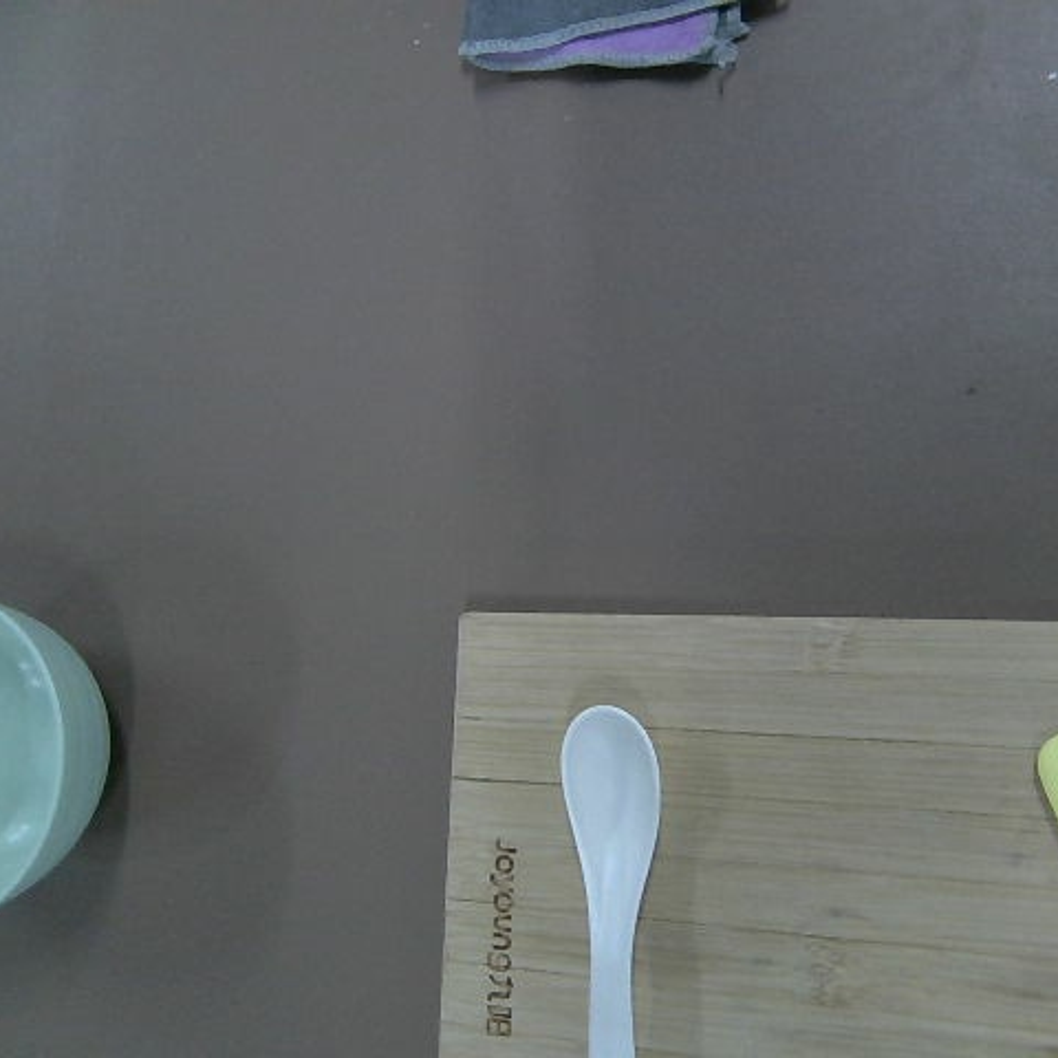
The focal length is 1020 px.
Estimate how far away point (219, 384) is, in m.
0.460
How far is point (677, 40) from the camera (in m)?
0.411
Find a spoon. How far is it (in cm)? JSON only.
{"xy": [609, 759], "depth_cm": 36.3}
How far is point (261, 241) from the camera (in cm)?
46.3
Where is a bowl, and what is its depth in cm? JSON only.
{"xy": [7, 704], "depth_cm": 45.8}
